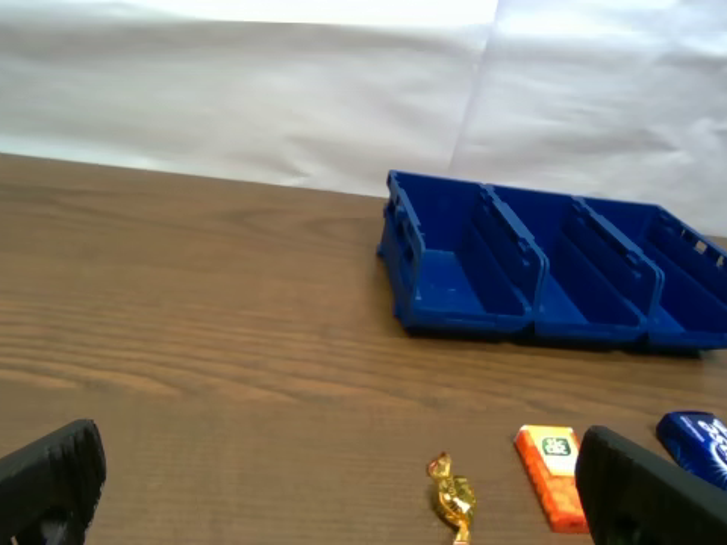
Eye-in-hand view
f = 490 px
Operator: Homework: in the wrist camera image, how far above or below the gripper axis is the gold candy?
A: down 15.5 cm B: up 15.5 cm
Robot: A
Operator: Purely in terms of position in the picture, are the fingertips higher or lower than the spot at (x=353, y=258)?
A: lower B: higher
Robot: A
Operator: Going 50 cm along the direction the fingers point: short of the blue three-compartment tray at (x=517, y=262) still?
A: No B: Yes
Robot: A
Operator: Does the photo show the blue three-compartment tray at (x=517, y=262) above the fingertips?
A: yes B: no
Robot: A
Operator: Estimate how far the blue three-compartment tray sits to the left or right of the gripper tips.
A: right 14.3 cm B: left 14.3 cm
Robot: A
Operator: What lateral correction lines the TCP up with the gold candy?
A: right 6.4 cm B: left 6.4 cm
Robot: A
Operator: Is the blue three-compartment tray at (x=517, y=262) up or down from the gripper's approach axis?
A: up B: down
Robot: B
